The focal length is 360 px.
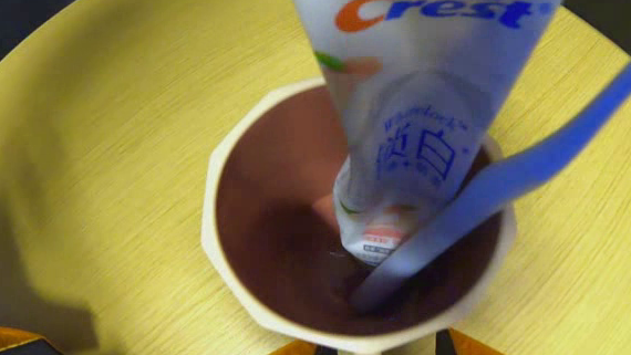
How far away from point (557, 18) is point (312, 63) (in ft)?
0.708

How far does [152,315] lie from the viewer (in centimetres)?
17.9

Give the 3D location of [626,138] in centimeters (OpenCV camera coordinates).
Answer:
(20.9, -3.2, 17.3)

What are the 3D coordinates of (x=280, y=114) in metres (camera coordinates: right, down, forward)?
(-0.011, -0.022, 0.111)

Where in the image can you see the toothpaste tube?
(427, 51)

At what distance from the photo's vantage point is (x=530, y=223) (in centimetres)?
16.6

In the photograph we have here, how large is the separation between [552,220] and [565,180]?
0.031m

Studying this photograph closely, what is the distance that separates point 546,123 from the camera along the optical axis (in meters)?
0.188

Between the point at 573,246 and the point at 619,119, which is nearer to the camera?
the point at 573,246

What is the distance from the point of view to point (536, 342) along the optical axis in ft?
0.460

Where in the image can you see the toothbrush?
(593,106)

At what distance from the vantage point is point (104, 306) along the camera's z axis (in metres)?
0.185

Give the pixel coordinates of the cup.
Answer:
(261, 215)

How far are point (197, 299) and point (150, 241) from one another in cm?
5.0

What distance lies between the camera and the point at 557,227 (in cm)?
16.2

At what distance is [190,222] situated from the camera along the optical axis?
198mm

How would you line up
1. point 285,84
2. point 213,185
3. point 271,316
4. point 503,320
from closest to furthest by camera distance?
point 271,316
point 213,185
point 503,320
point 285,84

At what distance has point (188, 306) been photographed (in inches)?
7.03

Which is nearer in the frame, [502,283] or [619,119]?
[502,283]

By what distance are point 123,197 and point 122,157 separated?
1.32 inches
